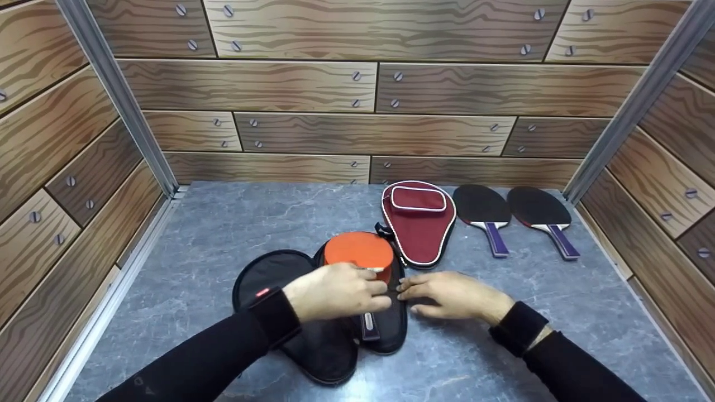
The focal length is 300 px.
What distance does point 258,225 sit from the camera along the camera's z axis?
0.793 meters

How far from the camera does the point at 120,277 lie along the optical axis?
71.5 centimetres

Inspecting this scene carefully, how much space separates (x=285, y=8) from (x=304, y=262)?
0.520 m

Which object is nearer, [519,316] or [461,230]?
[519,316]

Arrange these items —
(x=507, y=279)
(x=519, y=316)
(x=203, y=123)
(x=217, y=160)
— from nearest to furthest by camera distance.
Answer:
(x=519, y=316) → (x=507, y=279) → (x=203, y=123) → (x=217, y=160)

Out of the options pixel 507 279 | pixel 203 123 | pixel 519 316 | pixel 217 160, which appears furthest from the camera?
pixel 217 160

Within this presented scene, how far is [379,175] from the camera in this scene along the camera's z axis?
88.1 centimetres

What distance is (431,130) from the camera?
30.77 inches

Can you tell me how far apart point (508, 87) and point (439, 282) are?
475 millimetres

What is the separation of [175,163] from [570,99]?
3.411ft

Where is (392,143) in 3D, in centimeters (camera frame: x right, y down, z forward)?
(12.4, -13.6, 81.4)

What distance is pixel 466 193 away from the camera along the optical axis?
34.49 inches

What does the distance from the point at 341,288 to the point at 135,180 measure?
66.0 centimetres

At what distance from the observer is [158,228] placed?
0.797m

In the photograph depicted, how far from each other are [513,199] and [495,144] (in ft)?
0.584

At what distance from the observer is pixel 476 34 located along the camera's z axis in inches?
24.43

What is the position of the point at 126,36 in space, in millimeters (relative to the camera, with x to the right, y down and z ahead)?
(-463, -332, 640)

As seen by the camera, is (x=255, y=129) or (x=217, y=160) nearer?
(x=255, y=129)

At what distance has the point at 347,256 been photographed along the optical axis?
64.6 cm

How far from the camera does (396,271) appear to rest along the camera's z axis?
68.6 centimetres

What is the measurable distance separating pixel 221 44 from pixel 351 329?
2.112 ft

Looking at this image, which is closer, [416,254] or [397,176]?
[416,254]

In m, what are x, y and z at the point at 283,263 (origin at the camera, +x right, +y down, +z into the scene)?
(-0.132, 0.148, 0.646)
